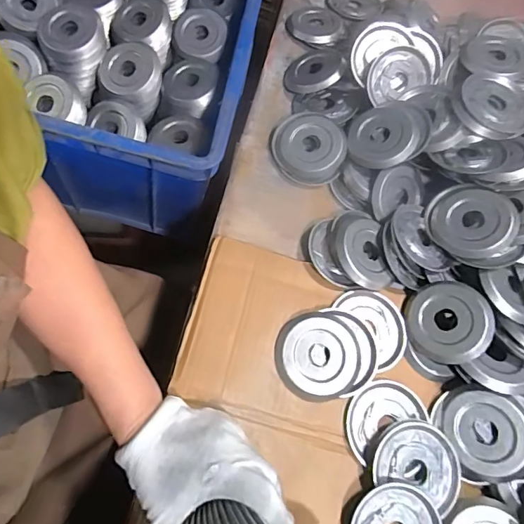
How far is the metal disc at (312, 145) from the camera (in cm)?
54.4
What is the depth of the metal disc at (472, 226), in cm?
48.8
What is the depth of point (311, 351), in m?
0.438
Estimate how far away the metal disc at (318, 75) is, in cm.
59.1
